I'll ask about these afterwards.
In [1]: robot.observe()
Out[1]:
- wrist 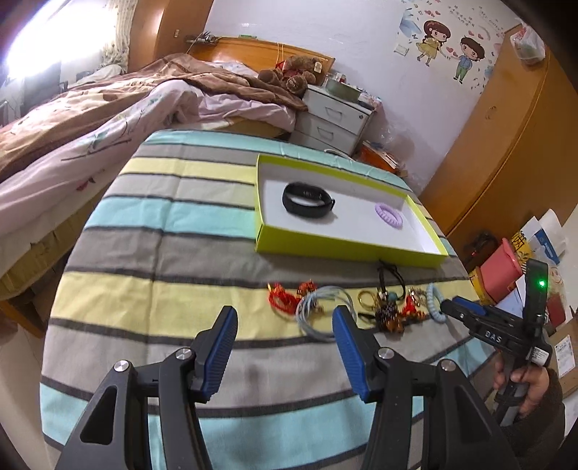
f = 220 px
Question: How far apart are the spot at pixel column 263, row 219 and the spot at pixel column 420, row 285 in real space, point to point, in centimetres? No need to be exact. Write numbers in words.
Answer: twenty-two centimetres

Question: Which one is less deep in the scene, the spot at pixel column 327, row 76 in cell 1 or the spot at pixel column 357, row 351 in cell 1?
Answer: the spot at pixel column 357, row 351 in cell 1

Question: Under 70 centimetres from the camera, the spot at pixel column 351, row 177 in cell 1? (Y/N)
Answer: Y

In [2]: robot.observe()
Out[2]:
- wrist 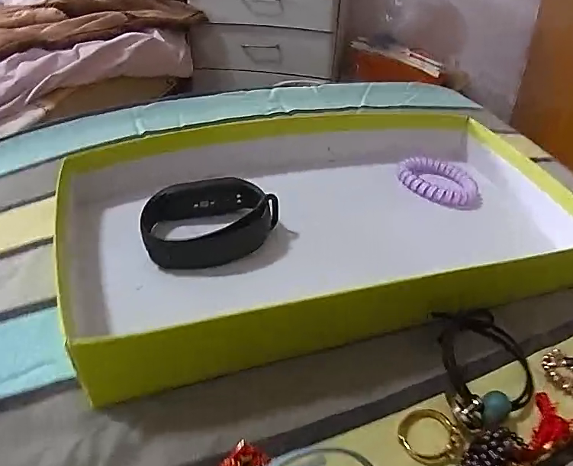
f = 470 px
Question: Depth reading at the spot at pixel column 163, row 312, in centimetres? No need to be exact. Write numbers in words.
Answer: nineteen centimetres

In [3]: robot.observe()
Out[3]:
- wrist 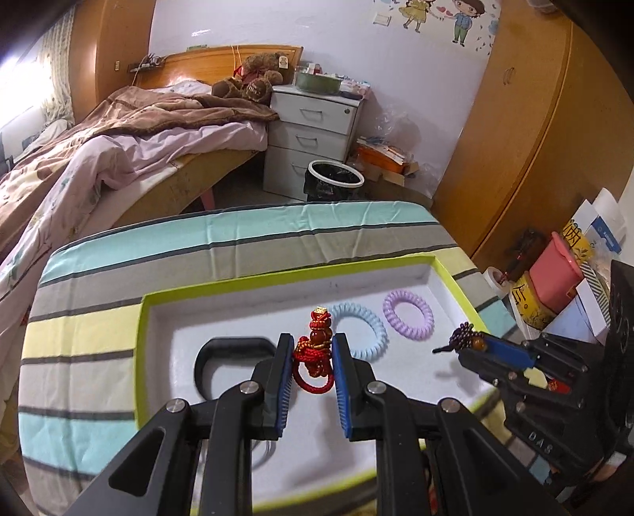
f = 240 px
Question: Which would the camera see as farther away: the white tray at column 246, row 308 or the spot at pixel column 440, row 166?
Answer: the spot at pixel column 440, row 166

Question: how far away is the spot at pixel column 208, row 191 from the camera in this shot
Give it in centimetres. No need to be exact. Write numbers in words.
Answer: ninety-three centimetres

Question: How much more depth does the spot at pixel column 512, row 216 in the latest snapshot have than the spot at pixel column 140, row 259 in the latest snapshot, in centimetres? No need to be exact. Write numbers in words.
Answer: forty-three centimetres

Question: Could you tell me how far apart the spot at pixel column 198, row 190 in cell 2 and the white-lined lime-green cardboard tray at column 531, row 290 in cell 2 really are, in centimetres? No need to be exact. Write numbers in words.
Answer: eighteen centimetres

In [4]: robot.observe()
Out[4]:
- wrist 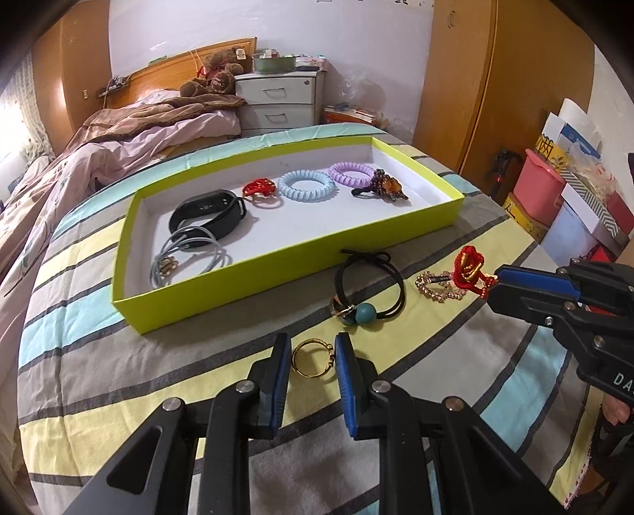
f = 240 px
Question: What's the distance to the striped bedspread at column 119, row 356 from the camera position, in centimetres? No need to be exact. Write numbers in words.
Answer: eleven centimetres

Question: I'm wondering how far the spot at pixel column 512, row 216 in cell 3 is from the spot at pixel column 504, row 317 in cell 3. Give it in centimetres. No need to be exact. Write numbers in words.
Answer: sixty-six centimetres

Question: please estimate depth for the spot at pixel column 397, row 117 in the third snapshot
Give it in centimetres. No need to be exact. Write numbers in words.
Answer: one hundred fourteen centimetres

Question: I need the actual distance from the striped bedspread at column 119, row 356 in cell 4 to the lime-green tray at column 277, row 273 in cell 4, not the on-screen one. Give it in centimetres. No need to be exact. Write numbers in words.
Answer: twelve centimetres

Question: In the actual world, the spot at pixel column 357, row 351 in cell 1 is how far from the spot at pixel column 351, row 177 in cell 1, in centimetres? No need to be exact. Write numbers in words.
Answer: thirty-one centimetres

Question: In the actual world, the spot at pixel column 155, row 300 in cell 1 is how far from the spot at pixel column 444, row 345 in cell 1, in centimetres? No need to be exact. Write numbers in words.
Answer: thirty-one centimetres

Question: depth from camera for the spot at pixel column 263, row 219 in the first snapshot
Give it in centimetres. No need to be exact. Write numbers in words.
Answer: twenty-four centimetres

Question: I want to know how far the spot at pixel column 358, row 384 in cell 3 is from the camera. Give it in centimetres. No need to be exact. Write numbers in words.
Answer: eight centimetres

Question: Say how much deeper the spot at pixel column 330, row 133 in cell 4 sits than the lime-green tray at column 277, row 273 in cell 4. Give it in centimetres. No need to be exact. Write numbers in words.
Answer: twenty centimetres

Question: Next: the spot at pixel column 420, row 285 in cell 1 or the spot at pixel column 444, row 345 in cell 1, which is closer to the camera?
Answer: the spot at pixel column 444, row 345 in cell 1

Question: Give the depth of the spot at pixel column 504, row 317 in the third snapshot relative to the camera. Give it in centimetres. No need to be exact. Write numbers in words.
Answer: twenty-four centimetres

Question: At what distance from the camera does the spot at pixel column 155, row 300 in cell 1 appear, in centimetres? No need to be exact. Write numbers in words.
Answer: fifteen centimetres

